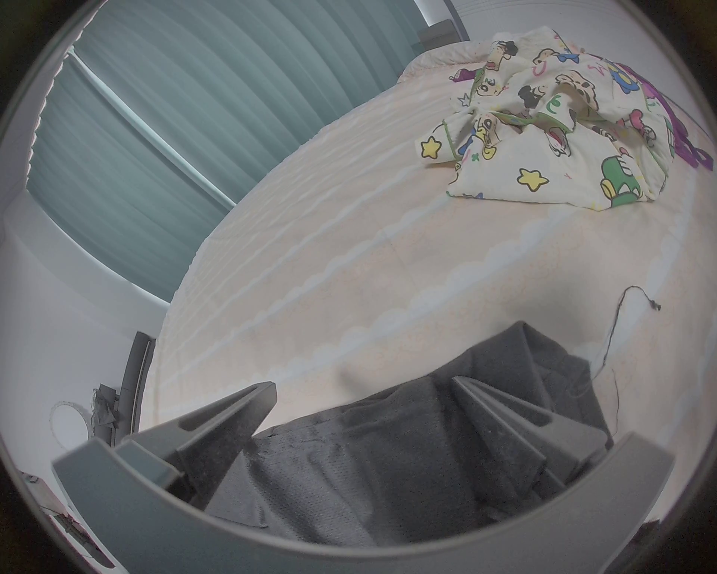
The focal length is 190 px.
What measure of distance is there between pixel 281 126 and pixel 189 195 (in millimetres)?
825

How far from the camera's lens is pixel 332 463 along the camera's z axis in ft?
0.269

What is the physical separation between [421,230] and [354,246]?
6.5 centimetres

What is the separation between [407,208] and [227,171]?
144.4 centimetres

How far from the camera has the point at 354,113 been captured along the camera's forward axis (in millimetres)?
598

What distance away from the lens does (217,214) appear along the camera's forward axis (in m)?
1.218

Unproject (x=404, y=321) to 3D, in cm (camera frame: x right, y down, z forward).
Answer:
(2.9, 2.2, 12.0)

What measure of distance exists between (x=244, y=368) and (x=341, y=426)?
0.145 meters

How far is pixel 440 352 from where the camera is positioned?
99 millimetres

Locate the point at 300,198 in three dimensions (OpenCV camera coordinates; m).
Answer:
(-0.109, -0.168, 0.340)

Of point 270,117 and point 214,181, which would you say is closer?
point 270,117

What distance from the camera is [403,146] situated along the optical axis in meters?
0.239

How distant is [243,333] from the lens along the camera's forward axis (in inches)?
8.46

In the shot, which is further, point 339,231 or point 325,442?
point 339,231

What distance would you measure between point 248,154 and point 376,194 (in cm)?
130.9

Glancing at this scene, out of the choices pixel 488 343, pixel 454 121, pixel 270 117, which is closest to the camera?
pixel 488 343

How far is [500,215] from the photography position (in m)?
0.115

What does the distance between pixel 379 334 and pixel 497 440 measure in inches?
3.43

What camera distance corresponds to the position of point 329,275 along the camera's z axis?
18.0 cm

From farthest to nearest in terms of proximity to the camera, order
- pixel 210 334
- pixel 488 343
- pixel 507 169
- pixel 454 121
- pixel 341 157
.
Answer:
pixel 341 157, pixel 210 334, pixel 454 121, pixel 507 169, pixel 488 343

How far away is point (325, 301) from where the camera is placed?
0.544ft

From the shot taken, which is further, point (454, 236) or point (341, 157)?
point (341, 157)

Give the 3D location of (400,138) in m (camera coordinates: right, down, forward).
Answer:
(0.067, -0.238, 0.261)
